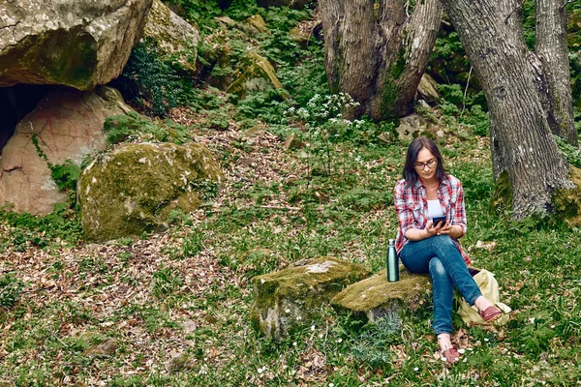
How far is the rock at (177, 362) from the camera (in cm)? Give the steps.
Edges: (166, 369), (189, 356)
Real size ≈ 24.5 cm
Size in pixels = √((189 - 166)² + (369 - 356)²) = 26 px
Focal length ≈ 570 px
Depth = focal length × real size / size in pixels = 570 × 24.5 / 26 = 537.1 cm
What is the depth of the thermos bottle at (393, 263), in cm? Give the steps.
Edges: (391, 238), (393, 282)
Real size ≈ 37.7 cm
Size in pixels = √((393 - 391)² + (282 - 238)²) = 44 px
Depth = focal length × real size / size in pixels = 570 × 37.7 / 44 = 488.4 cm
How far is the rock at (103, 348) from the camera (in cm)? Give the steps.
Edges: (87, 355), (117, 340)
Real size ≈ 34.3 cm
Size in pixels = √((117 - 87)² + (355 - 340)²) = 34 px
Depth = focal length × real size / size in pixels = 570 × 34.3 / 34 = 575.0 cm
